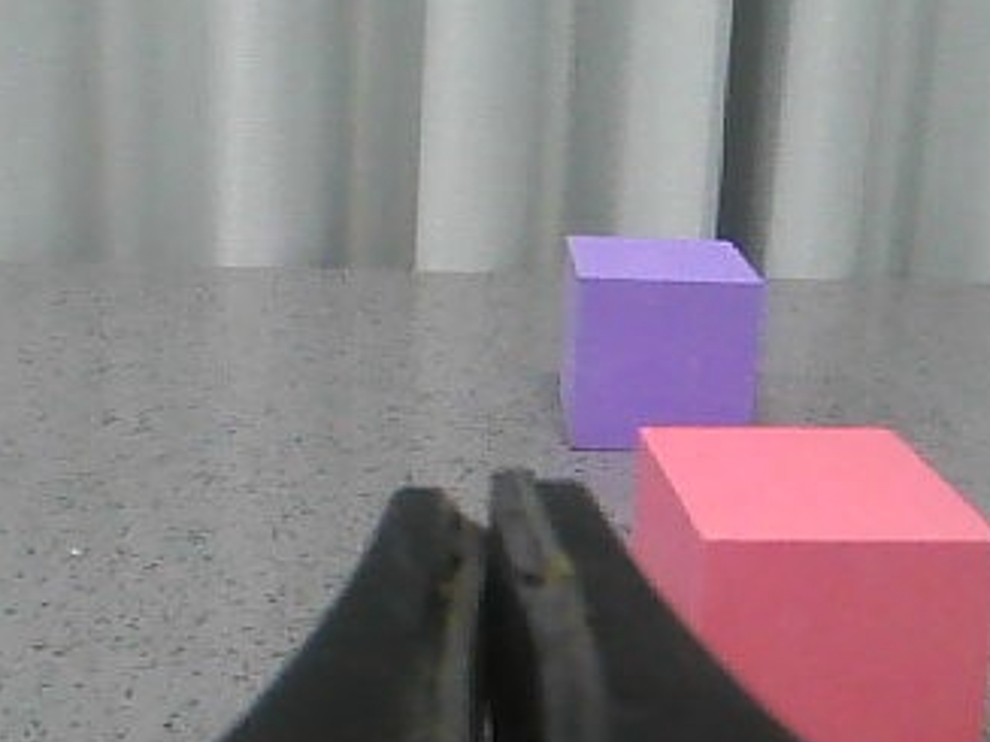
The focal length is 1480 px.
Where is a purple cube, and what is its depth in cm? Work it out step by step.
Location: (661, 340)
Endpoints: (565, 342), (759, 348)
Span in pixels = √((759 - 565)² + (348 - 342)²) = 194 px
Physical span ≈ 6.4 cm
Distance = focal length · physical span / span in pixels = 1480 · 6.4 / 194 = 48.8 cm
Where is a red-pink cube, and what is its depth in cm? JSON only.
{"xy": [818, 607], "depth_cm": 29.1}
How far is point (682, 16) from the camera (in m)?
0.711
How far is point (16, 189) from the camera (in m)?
0.711
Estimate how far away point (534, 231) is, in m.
0.742
